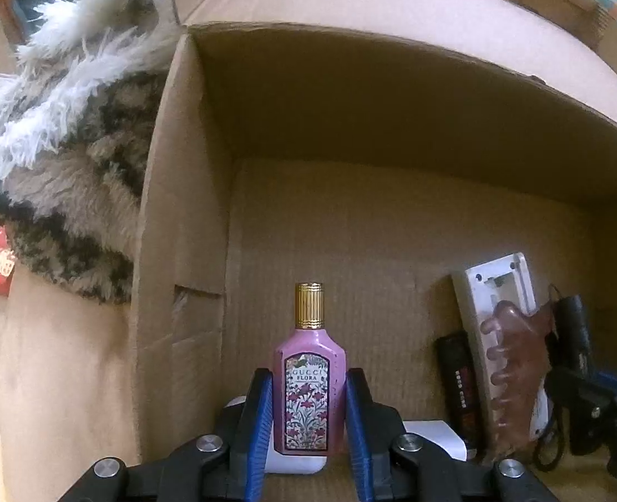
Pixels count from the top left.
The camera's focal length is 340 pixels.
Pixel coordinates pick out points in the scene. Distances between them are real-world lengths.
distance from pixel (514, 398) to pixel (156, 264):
7 inches
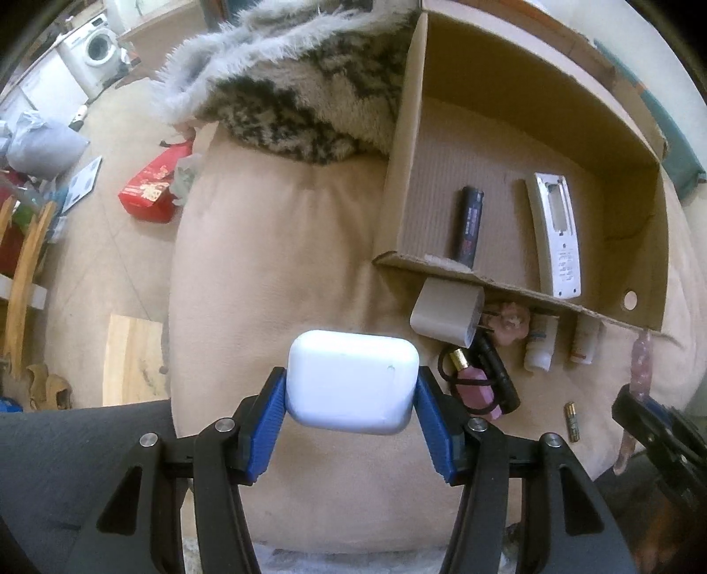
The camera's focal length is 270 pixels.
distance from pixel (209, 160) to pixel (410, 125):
9 inches
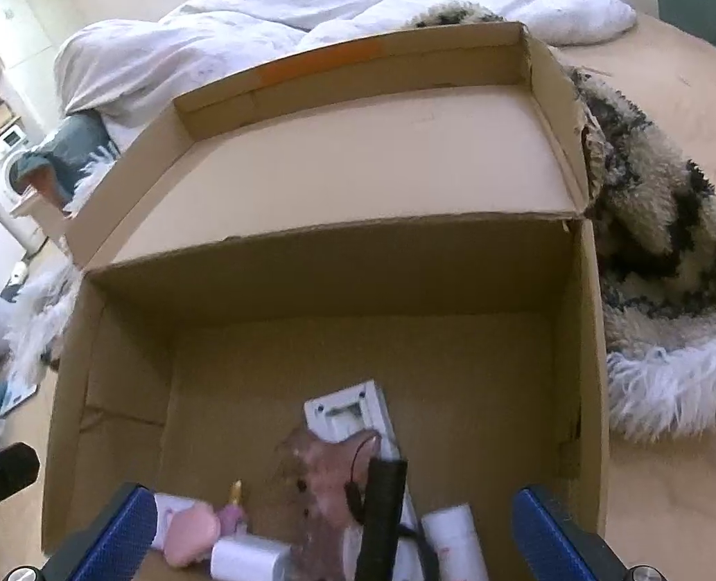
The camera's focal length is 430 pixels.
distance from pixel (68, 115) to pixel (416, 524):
28 inches
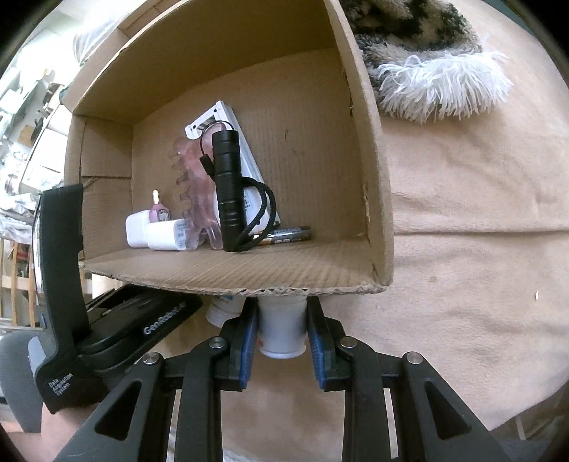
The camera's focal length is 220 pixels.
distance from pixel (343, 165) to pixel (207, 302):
6 inches
